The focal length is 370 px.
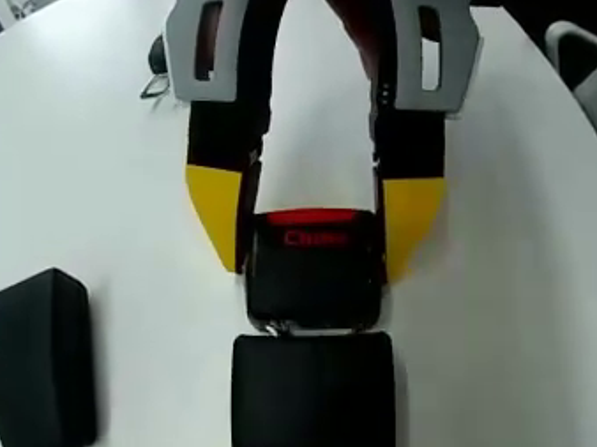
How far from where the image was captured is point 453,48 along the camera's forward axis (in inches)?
3.93

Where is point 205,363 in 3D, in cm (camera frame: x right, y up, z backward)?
(-3.6, -5.2, -13.1)

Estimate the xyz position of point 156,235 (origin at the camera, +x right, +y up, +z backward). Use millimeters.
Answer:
(-66, -4, -166)

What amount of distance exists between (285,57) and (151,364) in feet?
0.679

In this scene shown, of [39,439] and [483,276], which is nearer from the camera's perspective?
[39,439]

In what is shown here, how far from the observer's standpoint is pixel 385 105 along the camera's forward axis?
112mm

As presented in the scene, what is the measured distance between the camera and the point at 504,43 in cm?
25.5

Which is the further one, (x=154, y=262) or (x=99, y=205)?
(x=99, y=205)

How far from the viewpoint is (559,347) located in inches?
4.79

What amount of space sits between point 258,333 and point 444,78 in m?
0.110

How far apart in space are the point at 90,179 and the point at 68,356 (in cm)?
11.2

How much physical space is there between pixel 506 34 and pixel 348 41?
149 millimetres

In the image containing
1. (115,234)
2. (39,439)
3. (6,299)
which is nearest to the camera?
(39,439)

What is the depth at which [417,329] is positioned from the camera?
0.132 meters

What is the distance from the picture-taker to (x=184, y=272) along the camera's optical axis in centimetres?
15.3

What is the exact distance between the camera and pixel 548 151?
0.183 metres

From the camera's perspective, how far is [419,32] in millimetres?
99

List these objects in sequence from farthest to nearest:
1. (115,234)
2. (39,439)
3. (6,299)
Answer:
(115,234) > (6,299) > (39,439)

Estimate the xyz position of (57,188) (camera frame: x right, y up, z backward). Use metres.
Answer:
(-0.146, 0.028, -0.195)

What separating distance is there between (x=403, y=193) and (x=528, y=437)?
103 millimetres

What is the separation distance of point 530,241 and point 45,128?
0.325m

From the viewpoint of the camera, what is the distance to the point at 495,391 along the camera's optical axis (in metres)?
0.116

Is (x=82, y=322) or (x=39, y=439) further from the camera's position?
(x=82, y=322)
